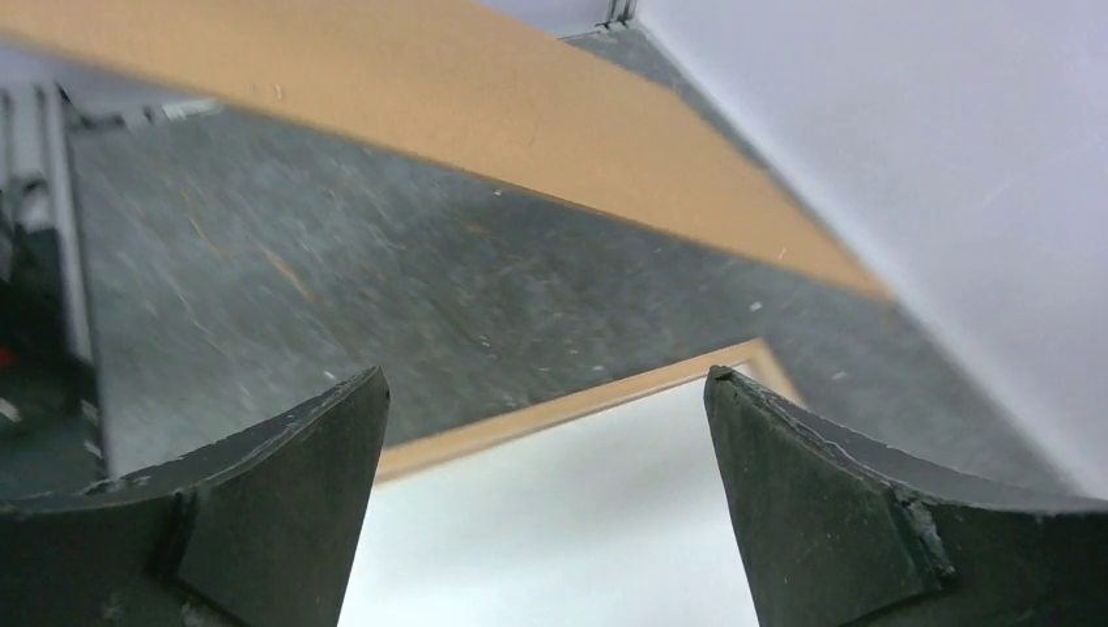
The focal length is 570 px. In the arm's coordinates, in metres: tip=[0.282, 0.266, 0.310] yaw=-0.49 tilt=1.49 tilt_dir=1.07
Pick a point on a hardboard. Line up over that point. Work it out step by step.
Hardboard: at (425, 77)
Where the gripper would land: (477, 579)
Offset right in the image ≈ -0.050 m
Offset up in the image ≈ 0.150 m
Image right, in the arm's axes = (cos(yaw), sin(yaw)) = (cos(-0.49), sin(-0.49)) = (0.882, -0.471)
Image up, in the arm's axes = (-sin(yaw), cos(yaw)) = (0.471, 0.882)
Move = offset right · image right + offset up · image up = -0.050 · (0.882, -0.471) + 0.150 · (0.471, 0.882) = (0.027, 0.156) m
Goal = tip + move = (0.282, 0.266) + (0.027, 0.156) = (0.309, 0.422) m
Distance to move = √(0.027² + 0.156²) = 0.158 m
Lined up to begin with (within 0.02 m)? 0.158 ≥ 0.02, so no
